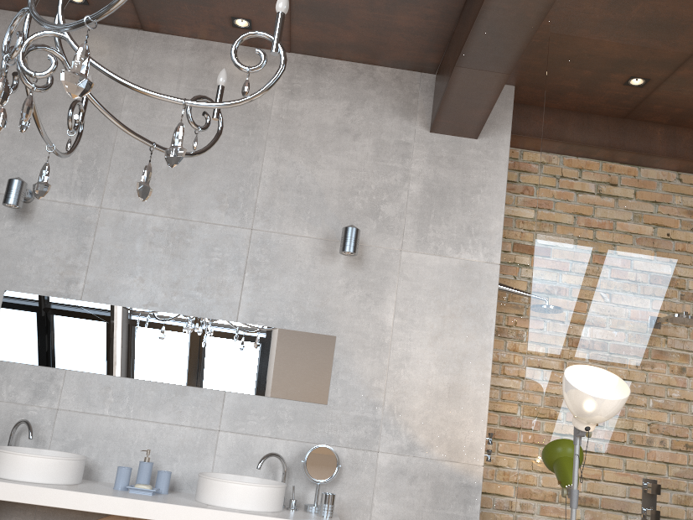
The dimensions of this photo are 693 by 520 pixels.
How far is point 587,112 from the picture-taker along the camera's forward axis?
12.7 ft

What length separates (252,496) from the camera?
3490mm

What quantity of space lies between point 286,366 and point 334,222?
0.86 meters

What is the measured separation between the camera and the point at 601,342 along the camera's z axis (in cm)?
359

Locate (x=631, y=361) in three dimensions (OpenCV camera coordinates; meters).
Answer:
(1.37, 0.49, 3.58)

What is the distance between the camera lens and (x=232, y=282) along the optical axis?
13.7ft

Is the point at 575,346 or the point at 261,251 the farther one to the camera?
the point at 261,251

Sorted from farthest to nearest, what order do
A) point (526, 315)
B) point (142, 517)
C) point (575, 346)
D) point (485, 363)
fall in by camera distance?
point (526, 315)
point (485, 363)
point (575, 346)
point (142, 517)

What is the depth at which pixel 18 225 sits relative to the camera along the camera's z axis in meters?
4.15

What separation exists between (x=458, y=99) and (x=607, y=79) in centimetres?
77

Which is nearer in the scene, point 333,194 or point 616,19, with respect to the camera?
point 616,19

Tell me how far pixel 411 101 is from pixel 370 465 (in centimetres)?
214

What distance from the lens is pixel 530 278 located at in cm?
474

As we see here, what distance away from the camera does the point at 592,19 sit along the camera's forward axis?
12.4ft

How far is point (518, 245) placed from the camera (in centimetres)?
478

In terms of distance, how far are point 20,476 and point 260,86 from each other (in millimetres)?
2482

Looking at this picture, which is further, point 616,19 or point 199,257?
point 199,257

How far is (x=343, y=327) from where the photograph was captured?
13.6 feet

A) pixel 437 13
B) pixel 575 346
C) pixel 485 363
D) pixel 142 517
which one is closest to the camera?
pixel 142 517

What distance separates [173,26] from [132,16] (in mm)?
239

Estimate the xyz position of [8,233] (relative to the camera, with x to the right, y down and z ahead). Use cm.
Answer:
(-189, -15, 414)

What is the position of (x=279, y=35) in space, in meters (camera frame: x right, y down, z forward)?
(-0.18, -0.60, 2.00)

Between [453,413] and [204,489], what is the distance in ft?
4.62
